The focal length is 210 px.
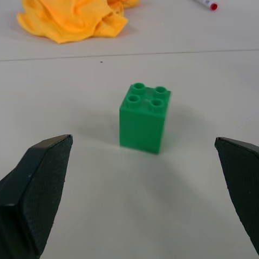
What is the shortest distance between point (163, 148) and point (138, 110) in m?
0.038

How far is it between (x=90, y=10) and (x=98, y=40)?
5.3 centimetres

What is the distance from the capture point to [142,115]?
14.8cm

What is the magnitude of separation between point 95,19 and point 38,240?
0.349 meters

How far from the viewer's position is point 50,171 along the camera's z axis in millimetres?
74

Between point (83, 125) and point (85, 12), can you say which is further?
point (85, 12)

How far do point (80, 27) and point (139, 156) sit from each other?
0.911 ft

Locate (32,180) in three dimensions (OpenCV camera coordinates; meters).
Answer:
(-0.028, 0.015, 0.062)

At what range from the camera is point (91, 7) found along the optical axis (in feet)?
1.128

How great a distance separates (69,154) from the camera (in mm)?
98

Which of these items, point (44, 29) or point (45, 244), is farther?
point (44, 29)

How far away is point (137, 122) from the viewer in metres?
0.152

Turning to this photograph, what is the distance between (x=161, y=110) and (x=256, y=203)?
8.8 centimetres

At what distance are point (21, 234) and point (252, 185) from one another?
2.97 inches

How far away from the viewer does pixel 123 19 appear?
1.118 feet

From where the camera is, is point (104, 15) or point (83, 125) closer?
point (83, 125)

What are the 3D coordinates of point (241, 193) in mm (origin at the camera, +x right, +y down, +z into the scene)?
(42, 24, 78)

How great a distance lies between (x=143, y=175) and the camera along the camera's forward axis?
145 mm

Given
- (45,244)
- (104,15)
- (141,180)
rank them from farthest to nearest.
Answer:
1. (104,15)
2. (141,180)
3. (45,244)

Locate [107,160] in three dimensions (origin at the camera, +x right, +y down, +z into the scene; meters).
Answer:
(-0.016, 0.022, 0.156)

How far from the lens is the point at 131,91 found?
164 millimetres

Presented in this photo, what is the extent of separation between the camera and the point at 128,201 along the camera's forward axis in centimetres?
12.7

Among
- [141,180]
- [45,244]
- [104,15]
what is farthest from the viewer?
[104,15]
